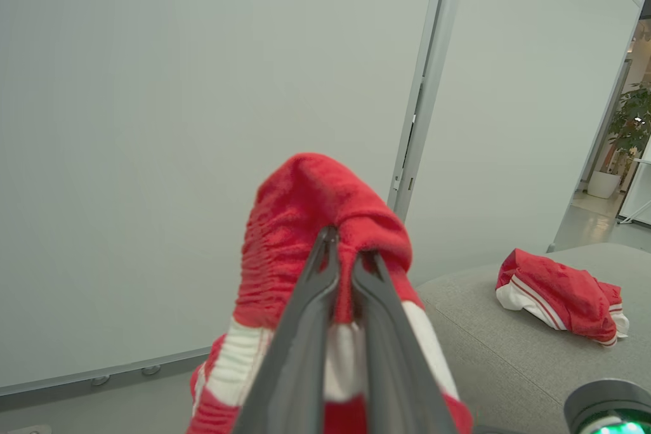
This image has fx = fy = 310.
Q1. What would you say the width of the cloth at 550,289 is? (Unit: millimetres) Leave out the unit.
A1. 98

